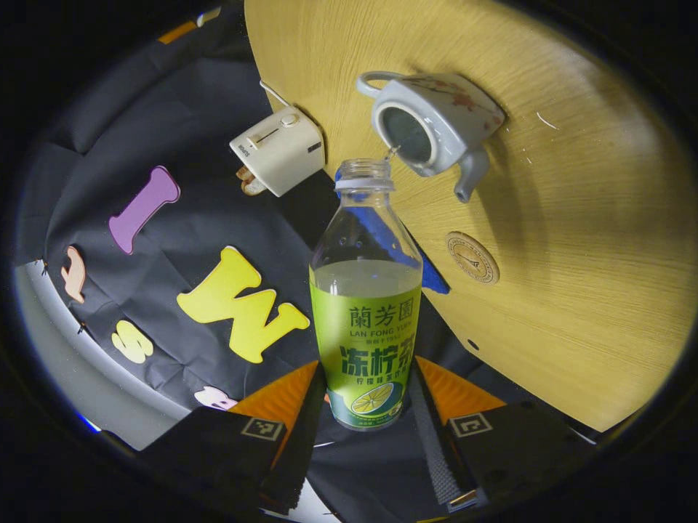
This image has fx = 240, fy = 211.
If you stretched a string from the point at (219, 221) straight to the point at (367, 116), how long would it be, in centimeters? Answer: 50.1 cm.
what is distance of the point at (219, 221) to the camera
In centimeters, please. Answer: 55.9 cm.
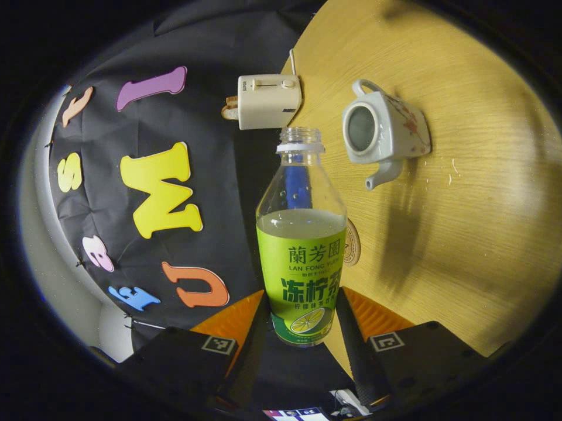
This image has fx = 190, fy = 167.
If you stretched a string from the point at (331, 303) straight to the point at (325, 125), how long would it be, in centimeters? Answer: 32.8 cm.
what is distance of the point at (282, 76) to the camera
In centimeters, please. Answer: 33.0 cm.
